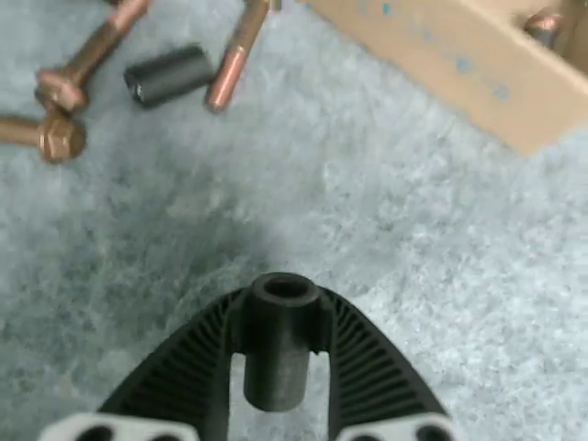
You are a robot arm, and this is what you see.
Q1. If I'm looking through this camera, how far away is point (410, 222)? I need it in centimetres. Round it. Format: JSON
A1. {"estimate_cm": 19}

Q2. If I'm looking through this camera, how far away is point (535, 136)? I need it in centimetres. Round it. Format: JSON
A2. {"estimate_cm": 21}

Q3. If I'm looking through this camera, how far away is the black sleeve @ (276, 354)? I need it in centimetres. Round it. Format: JSON
A3. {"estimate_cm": 11}

Q4. If I'm looking through this camera, how far away is point (355, 236)? I need it in centimetres. Round it. Format: JSON
A4. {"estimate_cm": 18}

Q5. If I'm looking through this camera, how far away is point (103, 199)? I need it in centimetres. Round it. Format: JSON
A5. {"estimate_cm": 16}

Q6. If I'm looking through this camera, how far away is point (265, 215)? I need it in centimetres. Round it. Format: JSON
A6. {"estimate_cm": 18}

Q7. How far is point (53, 258) from me, looking through this camera? I need it in centimetres. Round it. Format: JSON
A7. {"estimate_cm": 15}

